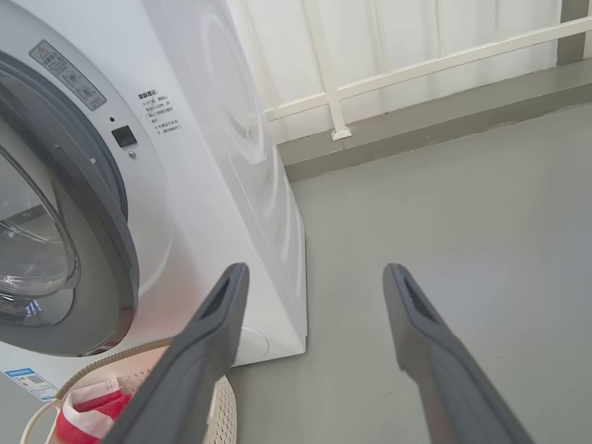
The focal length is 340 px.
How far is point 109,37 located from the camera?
0.31 meters

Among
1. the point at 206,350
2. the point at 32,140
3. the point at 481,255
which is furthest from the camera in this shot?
the point at 481,255

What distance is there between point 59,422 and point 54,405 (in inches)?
1.34

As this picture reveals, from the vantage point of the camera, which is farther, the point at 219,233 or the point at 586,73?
the point at 586,73

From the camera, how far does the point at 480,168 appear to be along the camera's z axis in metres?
0.88

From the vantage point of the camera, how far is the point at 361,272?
0.70 m

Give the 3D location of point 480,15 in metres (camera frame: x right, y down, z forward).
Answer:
(0.548, -0.613, 0.959)

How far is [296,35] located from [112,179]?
79.1 cm

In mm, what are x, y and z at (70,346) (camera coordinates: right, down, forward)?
(-288, 161, 436)

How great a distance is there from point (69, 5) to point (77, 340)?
0.37m

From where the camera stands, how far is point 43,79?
1.150ft

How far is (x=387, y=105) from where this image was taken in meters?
1.14

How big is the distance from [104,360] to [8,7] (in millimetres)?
490

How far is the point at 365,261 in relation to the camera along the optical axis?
0.72 m

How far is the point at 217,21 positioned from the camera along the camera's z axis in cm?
50.7

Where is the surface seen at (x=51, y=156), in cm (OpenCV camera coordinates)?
(-18.8, -5.1, 26.1)

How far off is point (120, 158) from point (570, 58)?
4.313 feet

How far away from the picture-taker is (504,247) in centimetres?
63.8

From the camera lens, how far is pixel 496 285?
0.57 meters

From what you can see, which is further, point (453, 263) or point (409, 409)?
point (453, 263)

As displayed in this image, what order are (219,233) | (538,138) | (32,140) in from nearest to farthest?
(32,140) → (219,233) → (538,138)

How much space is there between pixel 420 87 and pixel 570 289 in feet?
2.68

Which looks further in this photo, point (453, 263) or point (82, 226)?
point (453, 263)
